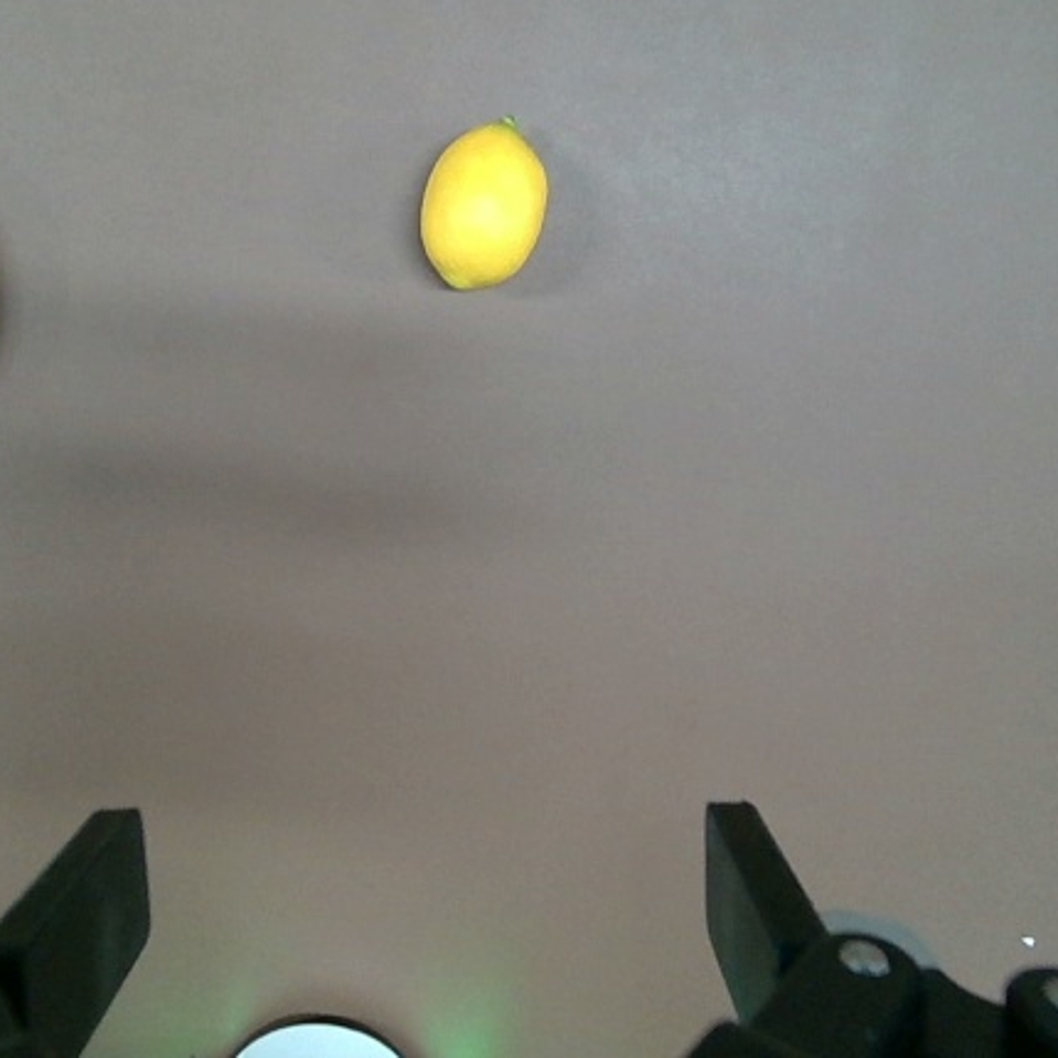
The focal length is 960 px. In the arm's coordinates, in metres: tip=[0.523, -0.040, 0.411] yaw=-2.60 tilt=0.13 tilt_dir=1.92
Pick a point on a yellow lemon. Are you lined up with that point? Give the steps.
Yellow lemon: at (485, 202)
Where the gripper would land: (482, 401)
Error right in the picture ≈ 0.004 m
Error up in the picture ≈ 0.114 m
Picture right, in the arm's axes = (cos(yaw), sin(yaw)) = (cos(-2.60), sin(-2.60)) = (-0.857, -0.516)
Picture up, in the arm's axes = (-sin(yaw), cos(yaw)) = (0.516, -0.857)
Move = error right × picture right + error up × picture up = 0.004 × (-0.857, -0.516) + 0.114 × (0.516, -0.857) = (0.055, -0.100) m
New position = tip + move = (0.523, -0.040) + (0.055, -0.100) = (0.578, -0.140) m
Distance to move = √(0.055² + (-0.100)²) = 0.114 m
Lined up (within 0.02 m)? 0.114 ≥ 0.02, so no
